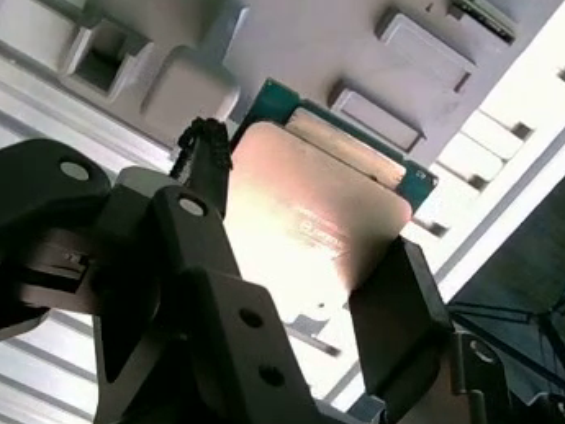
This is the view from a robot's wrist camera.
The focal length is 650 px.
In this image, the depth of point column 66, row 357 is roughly 47.3 centimetres.
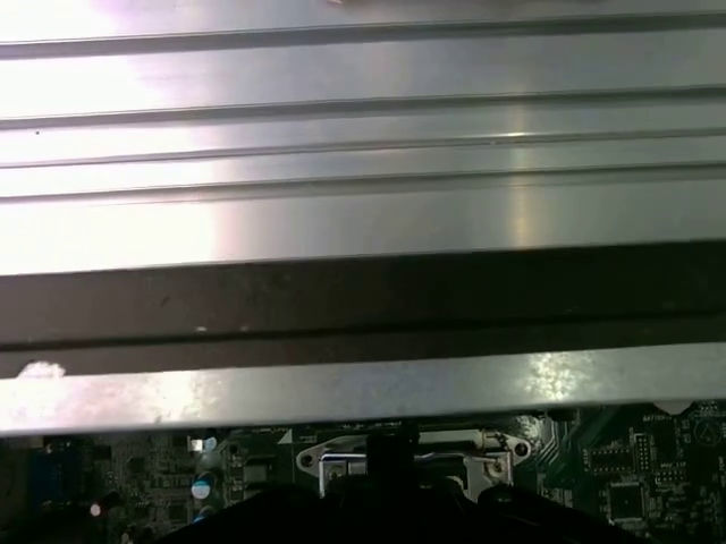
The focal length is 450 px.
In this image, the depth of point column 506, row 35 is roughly 22.5 centimetres.
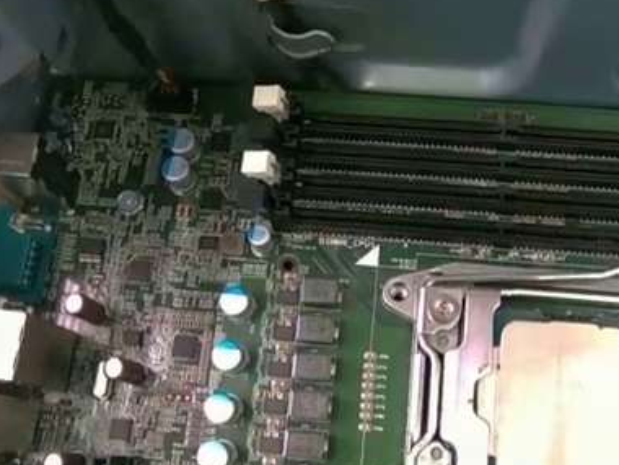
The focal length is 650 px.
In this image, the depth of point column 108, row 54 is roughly 20.1 centimetres.
